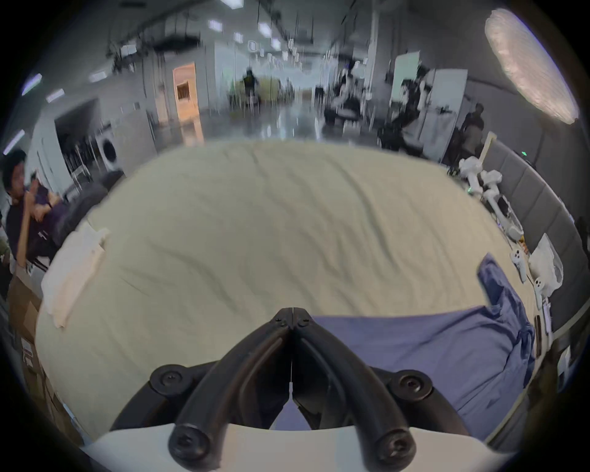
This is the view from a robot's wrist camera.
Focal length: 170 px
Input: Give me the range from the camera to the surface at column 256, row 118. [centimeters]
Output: 357.2 cm
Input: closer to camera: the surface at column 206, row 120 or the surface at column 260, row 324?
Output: The surface at column 260, row 324
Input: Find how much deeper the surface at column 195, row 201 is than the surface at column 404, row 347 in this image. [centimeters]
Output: 19.4 cm
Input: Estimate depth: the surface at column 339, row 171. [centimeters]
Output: 49.9 cm
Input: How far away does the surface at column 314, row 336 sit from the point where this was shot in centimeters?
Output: 7.6 cm
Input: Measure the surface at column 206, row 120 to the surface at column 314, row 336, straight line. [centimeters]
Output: 575.6 cm
